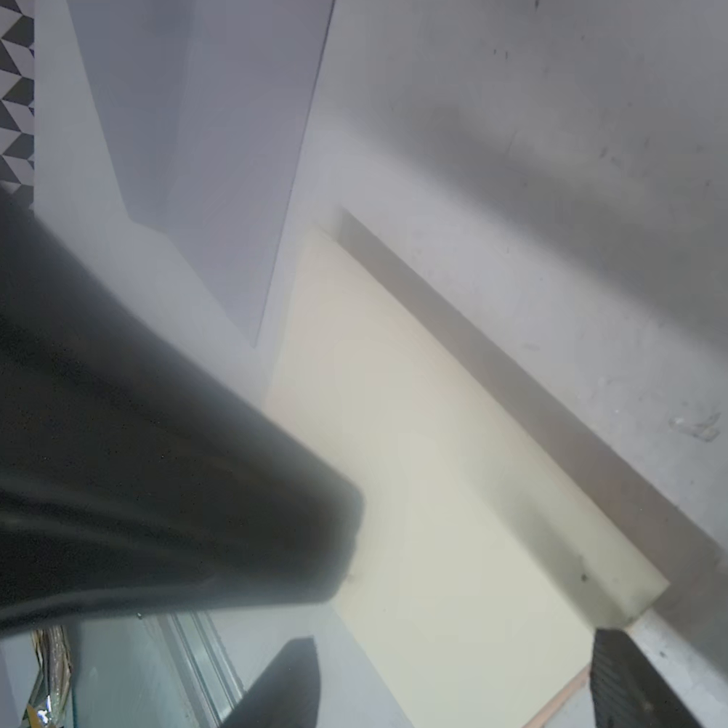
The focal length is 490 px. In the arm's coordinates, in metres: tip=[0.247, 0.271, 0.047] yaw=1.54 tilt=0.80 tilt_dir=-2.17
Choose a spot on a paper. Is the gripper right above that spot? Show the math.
Paper: pixel (445, 449)
Spot straight below the gripper: (517, 575)
Offset right in the picture ≈ -0.022 m
Offset up in the picture ≈ 0.026 m
Picture right, in the arm's axes = (cos(yaw), sin(yaw)) = (cos(1.54), sin(1.54)) = (0.031, 1.000)
Picture up, in the arm's axes = (-sin(yaw), cos(yaw)) = (-1.000, 0.031)
Move = offset right × picture right + offset up × picture up = -0.022 × (0.031, 1.000) + 0.026 × (-1.000, 0.031) = (-0.027, -0.021) m
Target = tip + move = (0.247, 0.271) + (-0.027, -0.021) = (0.220, 0.250) m
Distance to move = √((-0.027)² + (-0.021)²) = 0.034 m
Lined up (within 0.02 m)? 0.034 ≥ 0.02, so no
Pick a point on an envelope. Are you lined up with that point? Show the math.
Envelope: pixel (213, 111)
Spot straight below the gripper: (517, 575)
Offset right in the picture ≈ -0.142 m
Offset up in the picture ≈ 0.141 m
Picture right, in the arm's axes = (cos(yaw), sin(yaw)) = (cos(1.54), sin(1.54)) = (0.031, 1.000)
Picture up, in the arm's axes = (-sin(yaw), cos(yaw)) = (-1.000, 0.031)
Move = offset right × picture right + offset up × picture up = -0.142 × (0.031, 1.000) + 0.141 × (-1.000, 0.031) = (-0.145, -0.138) m
Target = tip + move = (0.247, 0.271) + (-0.145, -0.138) = (0.102, 0.133) m
Distance to move = √((-0.145)² + (-0.138)²) = 0.200 m
Lined up (within 0.02 m)? 0.200 ≥ 0.02, so no
